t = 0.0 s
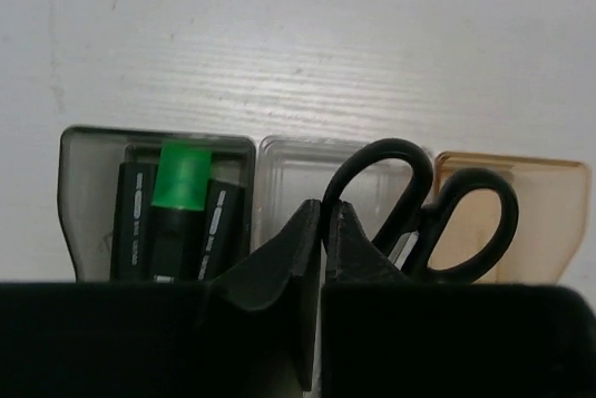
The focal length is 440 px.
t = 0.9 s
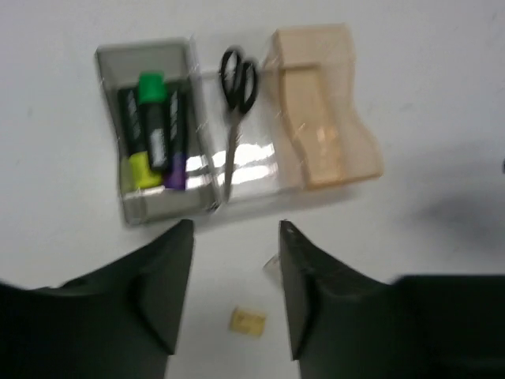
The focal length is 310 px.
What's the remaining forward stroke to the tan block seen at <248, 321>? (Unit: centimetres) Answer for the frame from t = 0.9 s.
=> 1.5 cm.
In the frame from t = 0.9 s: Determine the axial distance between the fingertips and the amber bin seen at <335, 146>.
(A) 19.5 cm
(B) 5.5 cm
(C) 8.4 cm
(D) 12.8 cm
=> A
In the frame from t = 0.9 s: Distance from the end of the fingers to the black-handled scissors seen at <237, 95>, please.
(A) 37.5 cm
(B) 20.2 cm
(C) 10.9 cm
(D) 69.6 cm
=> B
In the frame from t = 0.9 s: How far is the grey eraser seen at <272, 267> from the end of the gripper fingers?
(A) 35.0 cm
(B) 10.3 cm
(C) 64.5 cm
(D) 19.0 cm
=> D
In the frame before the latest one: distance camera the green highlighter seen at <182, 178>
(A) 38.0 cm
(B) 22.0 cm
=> B
